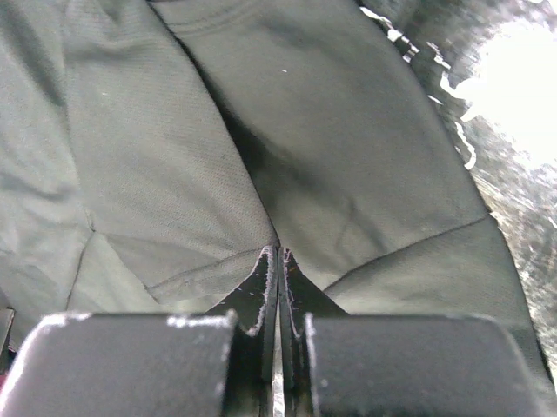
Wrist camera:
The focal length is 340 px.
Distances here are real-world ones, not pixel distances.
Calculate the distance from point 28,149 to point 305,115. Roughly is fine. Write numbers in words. eight inches
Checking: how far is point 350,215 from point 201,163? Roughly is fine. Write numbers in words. three inches
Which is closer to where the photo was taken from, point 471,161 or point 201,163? point 471,161
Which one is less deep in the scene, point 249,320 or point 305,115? point 249,320
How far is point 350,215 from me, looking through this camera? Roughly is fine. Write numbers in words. seven inches
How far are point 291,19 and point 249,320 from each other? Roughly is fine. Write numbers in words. five inches
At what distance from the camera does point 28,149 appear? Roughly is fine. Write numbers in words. nine inches
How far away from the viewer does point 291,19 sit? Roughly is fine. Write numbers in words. five inches
